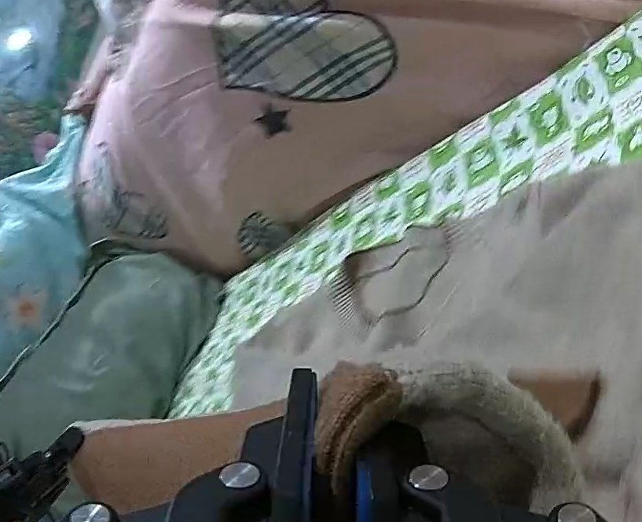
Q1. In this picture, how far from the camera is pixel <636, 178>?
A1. 23.2 centimetres.

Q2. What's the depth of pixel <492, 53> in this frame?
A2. 39.9 centimetres.

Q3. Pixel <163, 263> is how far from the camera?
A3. 84.2 centimetres.

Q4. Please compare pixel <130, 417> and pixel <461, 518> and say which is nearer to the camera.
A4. Pixel <461, 518>.

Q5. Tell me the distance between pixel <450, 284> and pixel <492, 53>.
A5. 21.9 centimetres.

